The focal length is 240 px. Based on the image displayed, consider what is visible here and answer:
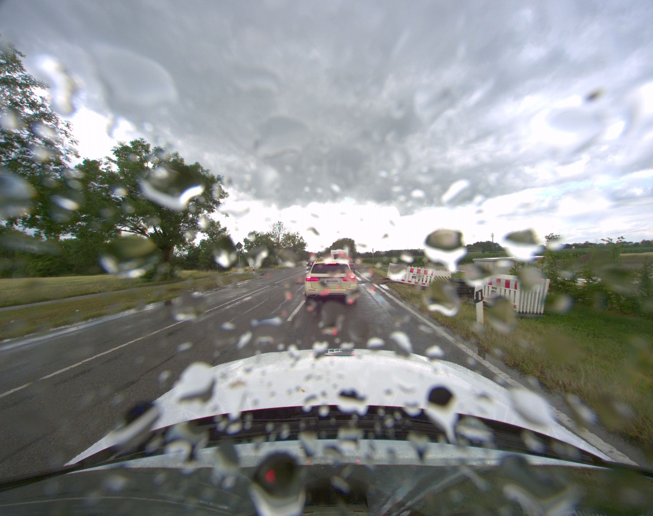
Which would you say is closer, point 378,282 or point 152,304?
point 152,304

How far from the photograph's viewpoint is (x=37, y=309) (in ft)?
31.1

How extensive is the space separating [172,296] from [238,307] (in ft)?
18.8

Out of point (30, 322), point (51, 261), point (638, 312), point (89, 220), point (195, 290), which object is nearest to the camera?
point (638, 312)

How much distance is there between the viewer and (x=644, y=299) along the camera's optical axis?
578cm

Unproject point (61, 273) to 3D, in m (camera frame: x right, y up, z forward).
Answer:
(-68.01, -4.32, 61.70)

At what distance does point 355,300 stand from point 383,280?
759 centimetres

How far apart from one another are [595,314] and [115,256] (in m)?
86.3

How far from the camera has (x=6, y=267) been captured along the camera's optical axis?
5934 centimetres

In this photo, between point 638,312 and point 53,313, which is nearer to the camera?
point 638,312

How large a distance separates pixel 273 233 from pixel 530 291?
60267 millimetres

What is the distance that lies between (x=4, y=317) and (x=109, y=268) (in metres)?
73.9

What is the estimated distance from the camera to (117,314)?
331 inches

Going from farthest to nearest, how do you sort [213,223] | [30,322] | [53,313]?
[213,223] > [53,313] > [30,322]

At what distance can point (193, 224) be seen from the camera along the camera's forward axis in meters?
26.1

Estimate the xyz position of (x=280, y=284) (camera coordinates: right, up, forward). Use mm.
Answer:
(-3088, -1711, 14954)

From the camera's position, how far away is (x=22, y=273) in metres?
59.2

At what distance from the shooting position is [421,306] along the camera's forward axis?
709 centimetres

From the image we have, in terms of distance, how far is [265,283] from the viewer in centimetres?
1614

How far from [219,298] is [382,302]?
6.47 m

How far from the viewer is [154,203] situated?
20.7 m

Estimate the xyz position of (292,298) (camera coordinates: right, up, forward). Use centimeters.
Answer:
(-149, -160, 946)

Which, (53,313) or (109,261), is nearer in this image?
(53,313)
